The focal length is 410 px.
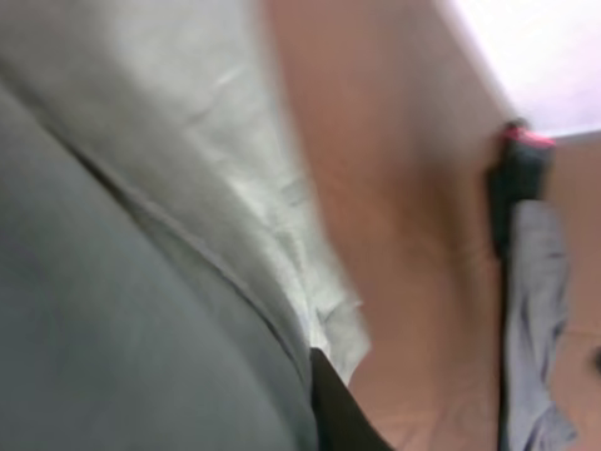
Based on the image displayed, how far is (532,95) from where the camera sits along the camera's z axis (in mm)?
783

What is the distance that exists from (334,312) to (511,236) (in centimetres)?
52.4

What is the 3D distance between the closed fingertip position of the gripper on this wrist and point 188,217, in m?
0.121

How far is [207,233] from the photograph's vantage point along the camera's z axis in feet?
0.675

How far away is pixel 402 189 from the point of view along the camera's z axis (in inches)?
16.64

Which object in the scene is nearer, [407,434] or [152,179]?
[152,179]

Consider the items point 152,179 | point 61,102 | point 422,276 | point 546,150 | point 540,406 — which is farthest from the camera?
point 546,150

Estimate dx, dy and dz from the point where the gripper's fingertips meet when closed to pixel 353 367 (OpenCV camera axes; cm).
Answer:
(4.9, 8.2, 23.7)

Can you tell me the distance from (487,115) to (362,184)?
0.463 metres

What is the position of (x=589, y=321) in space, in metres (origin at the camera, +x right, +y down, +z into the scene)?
(0.594, 0.198, 0.864)

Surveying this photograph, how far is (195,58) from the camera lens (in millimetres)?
215

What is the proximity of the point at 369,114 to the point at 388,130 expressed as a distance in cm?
3.8

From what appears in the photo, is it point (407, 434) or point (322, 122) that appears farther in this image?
point (407, 434)

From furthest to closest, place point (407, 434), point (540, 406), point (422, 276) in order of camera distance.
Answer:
point (540, 406) → point (422, 276) → point (407, 434)

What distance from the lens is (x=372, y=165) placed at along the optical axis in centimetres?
37.3

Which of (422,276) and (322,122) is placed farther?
(422,276)

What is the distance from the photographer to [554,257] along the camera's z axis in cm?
81.5

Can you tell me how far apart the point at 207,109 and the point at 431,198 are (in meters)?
0.338

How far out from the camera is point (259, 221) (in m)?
0.238

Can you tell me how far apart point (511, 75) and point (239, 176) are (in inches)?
26.59

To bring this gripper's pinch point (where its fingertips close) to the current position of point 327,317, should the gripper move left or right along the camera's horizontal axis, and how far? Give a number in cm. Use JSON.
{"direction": "right", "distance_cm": 2.6}

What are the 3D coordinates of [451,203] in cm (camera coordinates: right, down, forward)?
(19.6, -2.9, 54.1)

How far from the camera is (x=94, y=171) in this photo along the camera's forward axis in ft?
0.548

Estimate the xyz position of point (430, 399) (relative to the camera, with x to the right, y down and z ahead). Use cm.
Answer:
(14.3, 19.2, 45.6)

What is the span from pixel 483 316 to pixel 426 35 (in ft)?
1.366

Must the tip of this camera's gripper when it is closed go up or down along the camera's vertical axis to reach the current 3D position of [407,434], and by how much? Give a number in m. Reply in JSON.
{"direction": "down", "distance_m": 0.174}

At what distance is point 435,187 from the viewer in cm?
49.4
